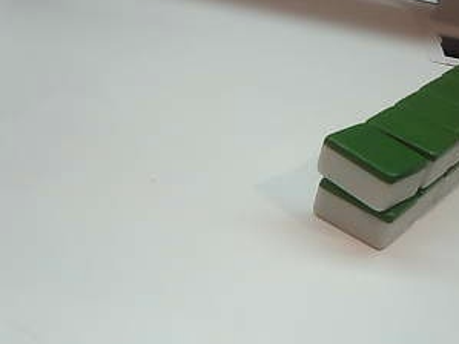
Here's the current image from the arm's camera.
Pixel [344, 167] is 3.5 centimetres above the table.
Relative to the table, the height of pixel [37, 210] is 0.0 centimetres.
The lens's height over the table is 20.5 centimetres.
